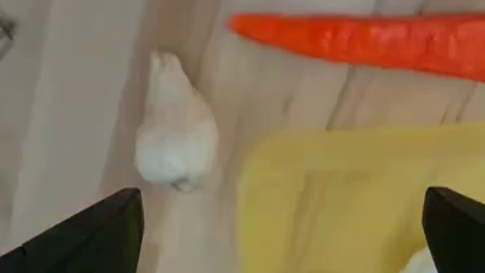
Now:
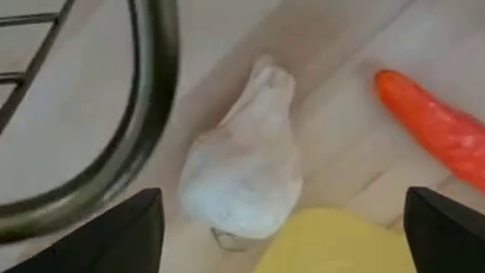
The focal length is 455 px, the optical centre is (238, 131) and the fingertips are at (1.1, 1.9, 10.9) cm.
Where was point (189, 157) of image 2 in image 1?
[137, 146]
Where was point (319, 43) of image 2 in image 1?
[184, 22]
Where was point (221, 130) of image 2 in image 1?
[147, 115]
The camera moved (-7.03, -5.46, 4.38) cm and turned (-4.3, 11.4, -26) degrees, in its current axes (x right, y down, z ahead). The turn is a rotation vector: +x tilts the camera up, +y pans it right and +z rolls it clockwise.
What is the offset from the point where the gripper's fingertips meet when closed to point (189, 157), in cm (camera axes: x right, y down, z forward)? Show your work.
Same point in image 1: (137, 146)
Lens distortion: small
Corrected for the turn = (137, 146) rotated by (4.3, -11.4, 26) degrees = (51, 42)
Shift in x = 51 - 189 = -138 px
Pixels from centre = 51 - 238 = -187 px
Depth = (focal length * move right - pixels from centre * move ahead) / shift = (455 * (-7.03) - (-187) * 4.38) / (-138) = (-3198.65 - (-819.06)) / (-138) = -2379.59 / (-138) = 17.2 cm
Right of the camera = (x - centre x) * depth / focal length = (189 - 238) * 17.2 / 455 = -1.9 cm
Down from the camera = (y - centre y) * depth / focal length = (157 - 131) * 17.2 / 455 = 1.0 cm
Offset = (right, down, depth) - fingertips = (-1.9, 1.0, 17.2) - (1.1, 1.9, 10.9) = (-3.0, -0.9, 6.3) cm
Is that point where the fingertips would close? no
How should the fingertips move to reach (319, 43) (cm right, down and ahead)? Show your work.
Same point in image 1: (184, 22)
Lens distortion: small
Corrected for the turn = (184, 22) rotated by (4.3, -11.4, 26) degrees = (155, -52)
Shift in x = 155 - 319 = -164 px
Pixels from centre = 155 - 238 = -83 px
Depth = (focal length * move right - pixels from centre * move ahead) / shift = (455 * (-7.03) - (-83) * 4.38) / (-164) = (-3198.65 - (-363.54)) / (-164) = -2835.11 / (-164) = 17.3 cm
Right of the camera = (x - centre x) * depth / focal length = (319 - 238) * 17.3 / 455 = 3.1 cm
Down from the camera = (y - centre y) * depth / focal length = (43 - 131) * 17.3 / 455 = -3.3 cm
Offset = (right, down, depth) - fingertips = (3.1, -3.3, 17.3) - (1.1, 1.9, 10.9) = (2.0, -5.2, 6.4) cm
Is that point where the fingertips would close? no
